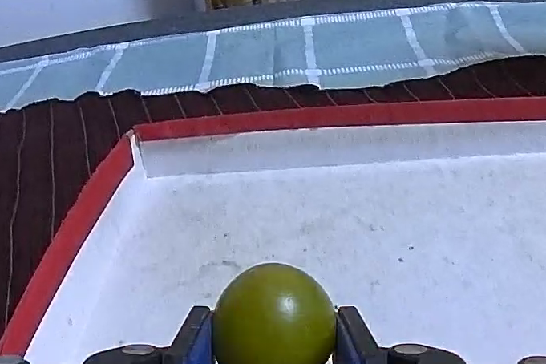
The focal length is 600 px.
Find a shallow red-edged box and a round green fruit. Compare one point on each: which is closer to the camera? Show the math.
Shallow red-edged box: pixel (71, 214), depth: about 27.1 cm
Round green fruit: pixel (276, 328), depth: about 13.5 cm
Compare the depths: 13.5 < 27.1
Answer: round green fruit
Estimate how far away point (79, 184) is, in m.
0.359
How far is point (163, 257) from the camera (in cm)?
28.8
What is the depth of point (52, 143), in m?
0.408
